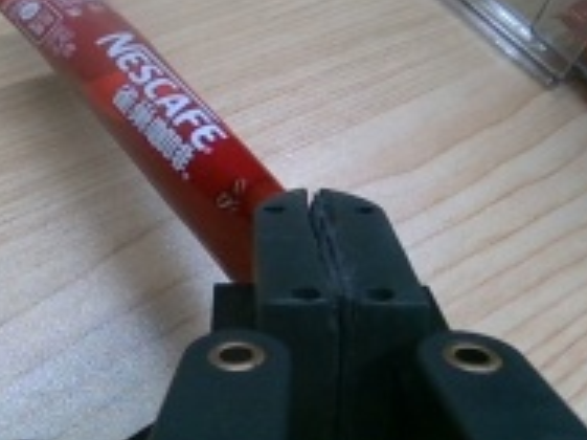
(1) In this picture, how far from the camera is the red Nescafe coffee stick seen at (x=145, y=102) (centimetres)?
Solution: 12.6 centimetres
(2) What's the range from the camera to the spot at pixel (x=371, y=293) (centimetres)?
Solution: 8.3 centimetres
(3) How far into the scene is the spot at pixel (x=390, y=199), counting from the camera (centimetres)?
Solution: 17.2 centimetres
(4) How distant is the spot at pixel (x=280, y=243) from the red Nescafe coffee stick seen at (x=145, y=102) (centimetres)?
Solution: 5.0 centimetres
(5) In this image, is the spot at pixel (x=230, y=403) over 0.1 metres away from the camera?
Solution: No
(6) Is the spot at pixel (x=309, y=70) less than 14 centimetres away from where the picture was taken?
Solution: No
